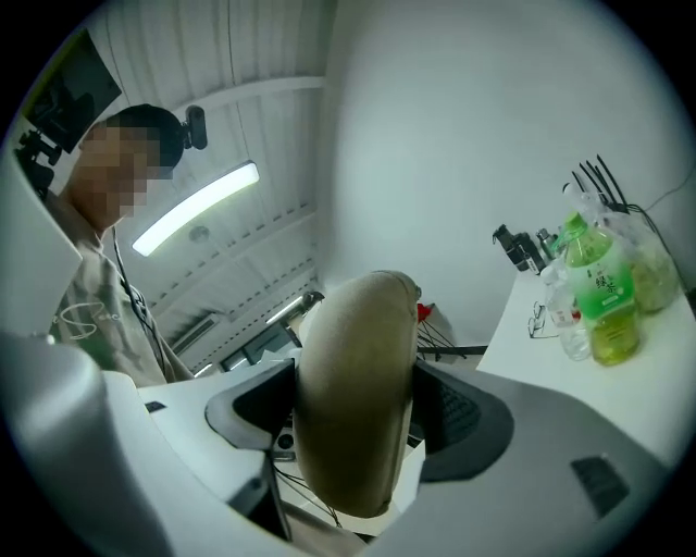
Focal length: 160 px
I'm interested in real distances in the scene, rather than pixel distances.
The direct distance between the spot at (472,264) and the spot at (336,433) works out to 125.8 cm.
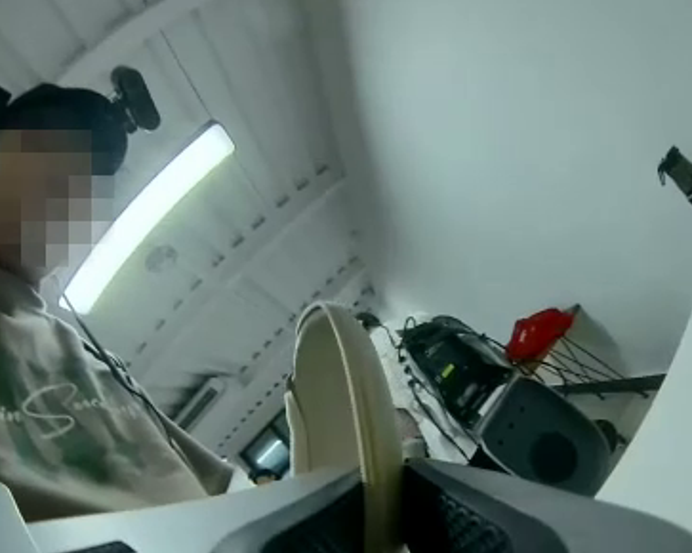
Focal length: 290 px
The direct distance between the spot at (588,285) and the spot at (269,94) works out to 208.0 cm.
